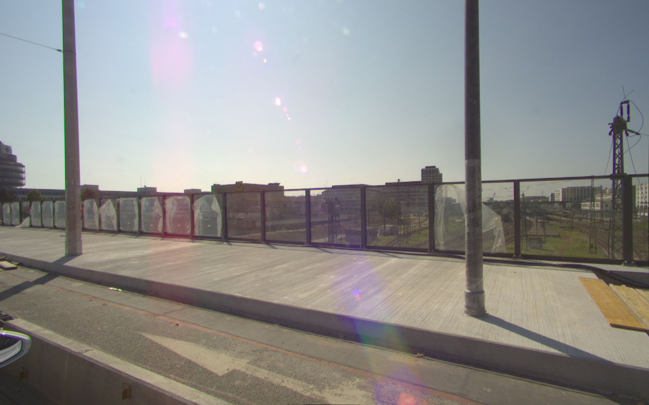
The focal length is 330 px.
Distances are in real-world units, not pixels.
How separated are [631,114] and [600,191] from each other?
11.9 m

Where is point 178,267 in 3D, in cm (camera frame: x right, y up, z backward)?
(-338, -131, -767)

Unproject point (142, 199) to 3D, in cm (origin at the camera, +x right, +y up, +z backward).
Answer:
(-886, 41, -1609)

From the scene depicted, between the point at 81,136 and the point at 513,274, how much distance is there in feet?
39.8

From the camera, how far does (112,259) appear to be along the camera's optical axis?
8.97 m

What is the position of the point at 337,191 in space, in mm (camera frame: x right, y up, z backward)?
(391, 528, -10315)

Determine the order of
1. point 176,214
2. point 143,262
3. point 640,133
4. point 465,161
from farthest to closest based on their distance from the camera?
point 640,133 > point 176,214 > point 143,262 > point 465,161

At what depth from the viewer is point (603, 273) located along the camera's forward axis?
647 centimetres

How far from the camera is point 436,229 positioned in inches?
348

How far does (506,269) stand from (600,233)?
2.34 m

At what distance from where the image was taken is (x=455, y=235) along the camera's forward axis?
8636 millimetres

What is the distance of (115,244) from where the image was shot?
39.6ft

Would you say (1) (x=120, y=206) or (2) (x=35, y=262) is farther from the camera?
(1) (x=120, y=206)

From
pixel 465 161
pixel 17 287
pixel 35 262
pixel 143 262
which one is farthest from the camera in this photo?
pixel 35 262

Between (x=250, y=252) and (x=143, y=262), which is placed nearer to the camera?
(x=143, y=262)

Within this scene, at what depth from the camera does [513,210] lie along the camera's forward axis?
793 centimetres

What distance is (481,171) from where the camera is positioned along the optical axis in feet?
13.5

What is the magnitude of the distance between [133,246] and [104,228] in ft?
29.0

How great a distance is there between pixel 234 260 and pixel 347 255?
2918 mm

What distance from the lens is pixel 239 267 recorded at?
7.54 m

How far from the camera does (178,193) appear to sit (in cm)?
1476

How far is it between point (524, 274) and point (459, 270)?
115cm

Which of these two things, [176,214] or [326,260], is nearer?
[326,260]
